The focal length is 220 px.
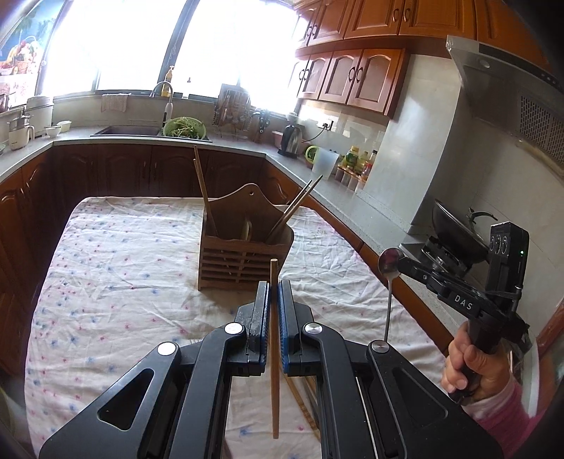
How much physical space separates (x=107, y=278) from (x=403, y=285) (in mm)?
720

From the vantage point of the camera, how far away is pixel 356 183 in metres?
1.14

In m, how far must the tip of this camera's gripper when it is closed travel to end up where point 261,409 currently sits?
0.21

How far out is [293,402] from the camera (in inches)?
9.16

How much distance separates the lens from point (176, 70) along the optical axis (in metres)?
1.33

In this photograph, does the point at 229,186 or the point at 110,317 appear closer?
the point at 110,317

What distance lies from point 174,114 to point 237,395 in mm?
1776

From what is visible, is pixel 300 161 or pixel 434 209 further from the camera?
pixel 300 161

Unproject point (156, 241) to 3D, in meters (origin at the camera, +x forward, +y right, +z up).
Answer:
(0.433, -0.253, -0.021)

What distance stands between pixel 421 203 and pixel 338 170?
1.915ft

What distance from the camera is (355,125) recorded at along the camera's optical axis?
4.425 ft

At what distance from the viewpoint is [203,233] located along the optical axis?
30.8 cm

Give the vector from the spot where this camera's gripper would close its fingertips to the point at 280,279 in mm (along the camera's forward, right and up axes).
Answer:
(326, 21, -66)

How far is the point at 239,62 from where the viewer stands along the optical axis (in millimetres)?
1506

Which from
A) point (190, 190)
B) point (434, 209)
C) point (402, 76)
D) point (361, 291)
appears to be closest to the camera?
point (361, 291)

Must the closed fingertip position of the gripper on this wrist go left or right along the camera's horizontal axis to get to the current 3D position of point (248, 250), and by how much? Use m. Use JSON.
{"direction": "left", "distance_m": 0.036}

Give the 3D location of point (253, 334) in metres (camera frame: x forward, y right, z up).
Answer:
(0.079, -0.007, -0.040)

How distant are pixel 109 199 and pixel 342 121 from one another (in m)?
1.60

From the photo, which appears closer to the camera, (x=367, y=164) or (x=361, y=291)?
(x=361, y=291)

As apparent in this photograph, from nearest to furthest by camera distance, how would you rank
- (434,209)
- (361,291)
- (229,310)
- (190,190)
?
1. (229,310)
2. (361,291)
3. (434,209)
4. (190,190)

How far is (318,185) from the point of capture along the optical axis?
3.315 ft

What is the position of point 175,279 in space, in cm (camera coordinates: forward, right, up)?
(36.7, -17.6, -8.7)

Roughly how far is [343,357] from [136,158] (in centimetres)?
134.6

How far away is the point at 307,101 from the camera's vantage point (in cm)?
185.6

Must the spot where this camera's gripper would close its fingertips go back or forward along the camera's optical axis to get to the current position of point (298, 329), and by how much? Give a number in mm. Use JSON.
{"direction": "back", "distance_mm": 48}

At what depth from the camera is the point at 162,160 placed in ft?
3.67

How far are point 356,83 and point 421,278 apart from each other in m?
1.23
